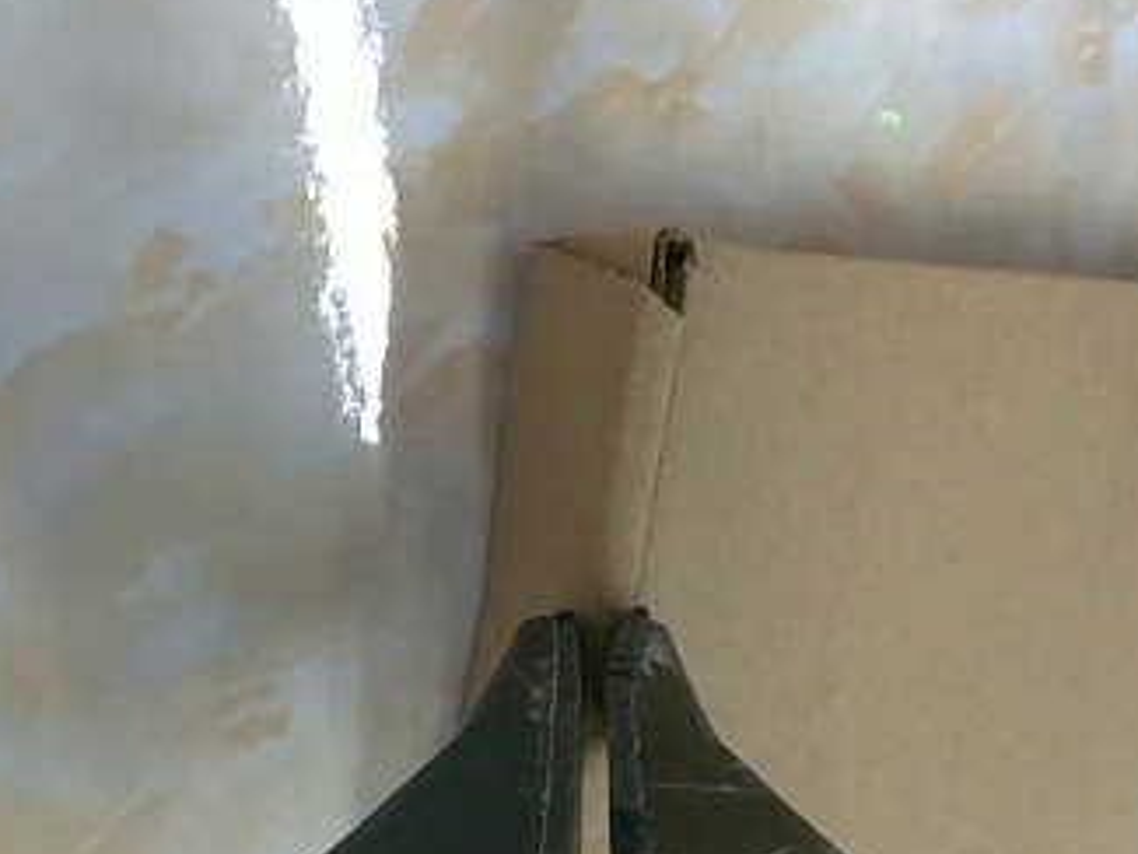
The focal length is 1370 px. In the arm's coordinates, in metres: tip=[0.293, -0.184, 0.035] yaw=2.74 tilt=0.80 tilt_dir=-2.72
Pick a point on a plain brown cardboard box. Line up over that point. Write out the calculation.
Plain brown cardboard box: at (943, 516)
Where the gripper would land: (505, 597)
Offset right in the picture ≈ 0.049 m
Offset up in the picture ≈ 0.008 m
Picture right, in the arm's axes = (cos(yaw), sin(yaw)) = (cos(2.74), sin(2.74)) = (-0.920, 0.391)
Picture up, in the arm's axes = (-sin(yaw), cos(yaw)) = (-0.391, -0.920)
Move = offset right × picture right + offset up × picture up = 0.049 × (-0.920, 0.391) + 0.008 × (-0.391, -0.920) = (-0.048, 0.012) m
Goal = tip + move = (0.293, -0.184) + (-0.048, 0.012) = (0.245, -0.172) m
Distance to move = √((-0.048)² + 0.012²) = 0.049 m
Already lined up (within 0.02 m)? 0.049 ≥ 0.02, so no
